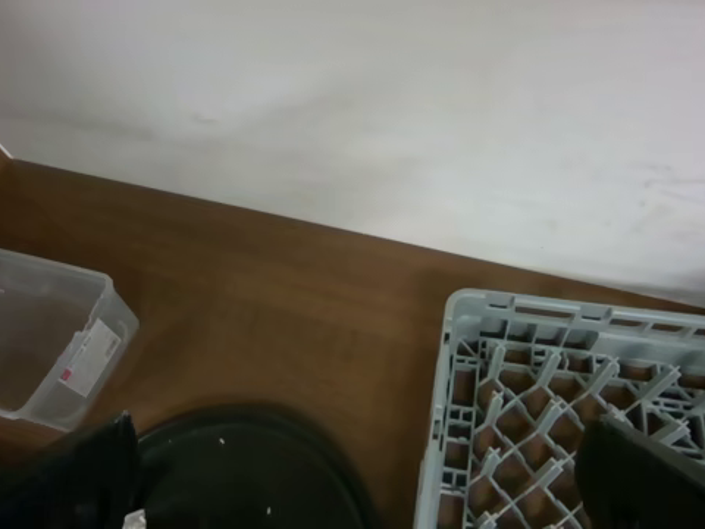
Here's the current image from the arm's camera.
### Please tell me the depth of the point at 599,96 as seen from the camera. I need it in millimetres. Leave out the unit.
408

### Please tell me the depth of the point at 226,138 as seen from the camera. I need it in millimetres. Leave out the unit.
644

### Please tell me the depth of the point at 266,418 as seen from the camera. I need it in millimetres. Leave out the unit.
554

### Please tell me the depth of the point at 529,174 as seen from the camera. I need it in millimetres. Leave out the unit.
505

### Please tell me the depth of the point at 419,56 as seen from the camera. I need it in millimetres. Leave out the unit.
441

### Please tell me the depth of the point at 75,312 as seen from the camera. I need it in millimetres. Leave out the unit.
685

